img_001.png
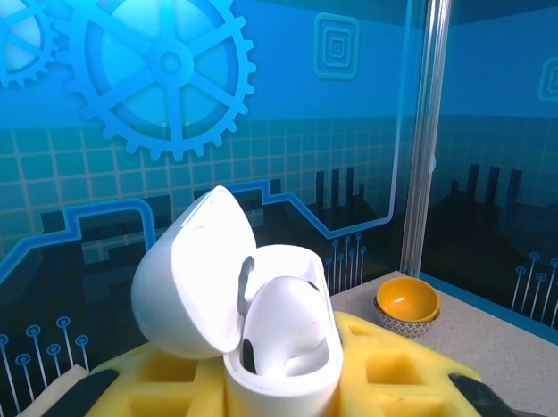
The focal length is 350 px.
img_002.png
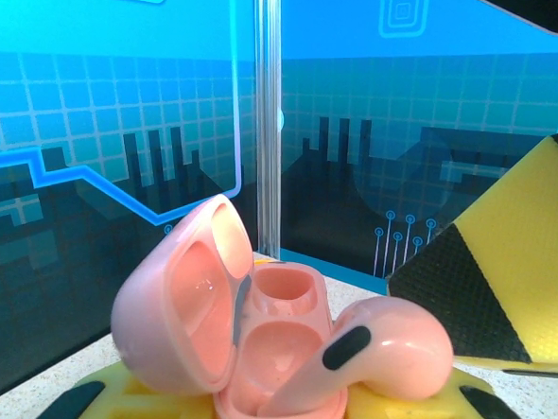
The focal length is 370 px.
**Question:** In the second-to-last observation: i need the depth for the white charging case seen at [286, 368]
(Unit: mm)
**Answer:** Roughly 60 millimetres.

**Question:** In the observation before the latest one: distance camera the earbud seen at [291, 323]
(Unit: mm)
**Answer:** Maybe 58 millimetres.

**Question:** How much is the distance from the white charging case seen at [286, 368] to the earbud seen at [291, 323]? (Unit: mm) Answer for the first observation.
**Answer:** roughly 9 millimetres

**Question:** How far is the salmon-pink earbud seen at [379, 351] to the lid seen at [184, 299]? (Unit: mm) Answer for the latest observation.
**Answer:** About 36 millimetres, straight-line.

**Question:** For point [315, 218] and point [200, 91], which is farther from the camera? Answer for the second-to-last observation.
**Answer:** Point [315, 218] lies farther out.

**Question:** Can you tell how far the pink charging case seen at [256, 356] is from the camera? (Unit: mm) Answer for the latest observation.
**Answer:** 78 millimetres or so.

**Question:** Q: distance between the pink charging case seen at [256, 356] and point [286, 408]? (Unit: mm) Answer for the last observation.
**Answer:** It comes to 15 millimetres.

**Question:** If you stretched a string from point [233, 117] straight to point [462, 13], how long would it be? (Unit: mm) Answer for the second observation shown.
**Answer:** About 412 millimetres, straight-line.

